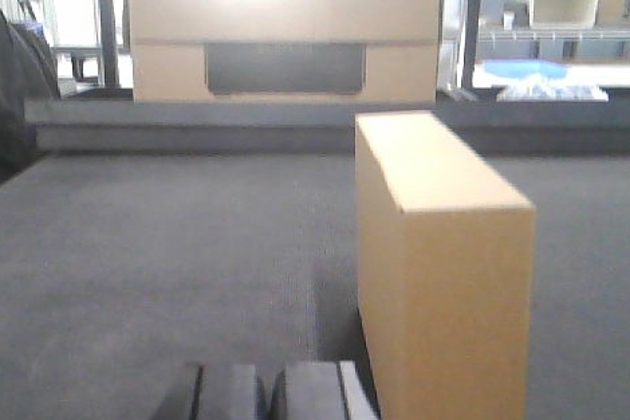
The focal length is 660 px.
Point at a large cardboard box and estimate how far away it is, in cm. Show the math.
Pixel: (347, 32)
Edges: (130, 26), (438, 26)
Apparent size = 438 − 130 = 308 px
Physical size ≈ 46.2 cm
Distance = focal length × physical size / apparent size = 660 × 46.2 / 308 = 99.0 cm
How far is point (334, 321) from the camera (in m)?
0.498
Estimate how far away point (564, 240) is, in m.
0.665
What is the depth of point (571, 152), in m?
1.004
